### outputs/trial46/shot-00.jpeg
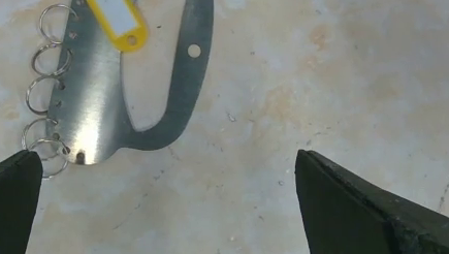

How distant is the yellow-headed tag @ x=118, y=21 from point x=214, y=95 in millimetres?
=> 70 millimetres
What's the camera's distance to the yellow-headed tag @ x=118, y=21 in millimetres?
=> 251 millimetres
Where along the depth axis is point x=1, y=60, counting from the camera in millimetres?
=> 240 millimetres
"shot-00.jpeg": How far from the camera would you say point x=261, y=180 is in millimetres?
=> 260 millimetres
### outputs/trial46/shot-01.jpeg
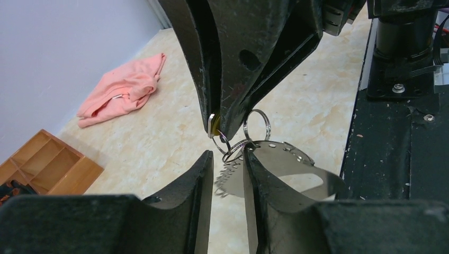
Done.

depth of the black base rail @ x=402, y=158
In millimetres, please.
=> 244 millimetres
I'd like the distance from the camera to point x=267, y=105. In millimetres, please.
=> 381 millimetres
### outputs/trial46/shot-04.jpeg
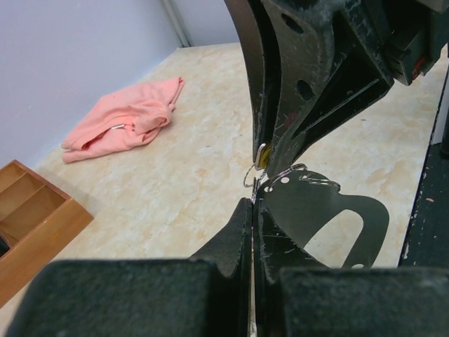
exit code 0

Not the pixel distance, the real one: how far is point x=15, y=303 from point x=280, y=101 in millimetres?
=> 438 millimetres
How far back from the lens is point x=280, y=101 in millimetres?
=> 123 millimetres
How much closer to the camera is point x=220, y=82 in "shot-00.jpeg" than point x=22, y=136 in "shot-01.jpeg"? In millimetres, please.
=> 319 millimetres
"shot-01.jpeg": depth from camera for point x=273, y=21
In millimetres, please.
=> 53 millimetres
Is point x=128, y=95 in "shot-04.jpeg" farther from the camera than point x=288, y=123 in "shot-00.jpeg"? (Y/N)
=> Y
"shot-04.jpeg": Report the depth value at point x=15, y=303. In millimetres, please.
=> 398 millimetres
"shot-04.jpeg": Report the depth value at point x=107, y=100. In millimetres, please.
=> 732 millimetres
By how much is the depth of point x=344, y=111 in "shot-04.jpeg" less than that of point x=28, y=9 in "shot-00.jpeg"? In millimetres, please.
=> 95 millimetres
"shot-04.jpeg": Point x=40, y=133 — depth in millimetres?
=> 691 millimetres
